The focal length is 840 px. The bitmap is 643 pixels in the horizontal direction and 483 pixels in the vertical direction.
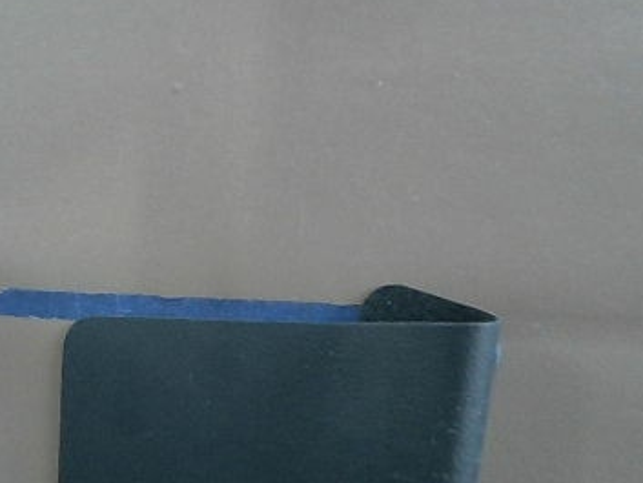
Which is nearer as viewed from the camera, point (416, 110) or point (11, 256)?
point (416, 110)

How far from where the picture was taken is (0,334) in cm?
29.6

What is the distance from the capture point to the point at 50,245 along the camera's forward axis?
0.964 ft

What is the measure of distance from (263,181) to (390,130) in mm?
45

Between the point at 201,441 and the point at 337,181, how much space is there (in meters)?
0.094

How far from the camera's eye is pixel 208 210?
10.99 inches

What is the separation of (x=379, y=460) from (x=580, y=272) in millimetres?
80

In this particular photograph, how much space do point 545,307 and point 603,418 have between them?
3.5cm

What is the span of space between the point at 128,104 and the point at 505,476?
0.173 m

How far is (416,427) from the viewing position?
0.241 metres

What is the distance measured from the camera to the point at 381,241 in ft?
0.862

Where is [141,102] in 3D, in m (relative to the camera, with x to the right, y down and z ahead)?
(-0.062, -0.048, 0.289)

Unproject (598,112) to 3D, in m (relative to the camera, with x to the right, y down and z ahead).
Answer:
(0.081, -0.038, 0.249)

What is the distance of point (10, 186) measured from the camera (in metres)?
0.300

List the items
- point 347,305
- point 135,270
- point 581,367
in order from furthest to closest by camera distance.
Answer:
point 135,270 → point 347,305 → point 581,367

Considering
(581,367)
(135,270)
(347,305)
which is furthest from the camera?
(135,270)

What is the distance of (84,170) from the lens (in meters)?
0.293

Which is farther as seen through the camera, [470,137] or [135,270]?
[135,270]

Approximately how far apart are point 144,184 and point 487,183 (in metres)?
0.114

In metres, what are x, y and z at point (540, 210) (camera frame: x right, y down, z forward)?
(0.065, -0.009, 0.251)

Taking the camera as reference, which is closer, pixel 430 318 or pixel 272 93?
pixel 430 318

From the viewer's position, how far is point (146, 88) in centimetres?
28.9

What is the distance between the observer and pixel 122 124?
0.953 feet
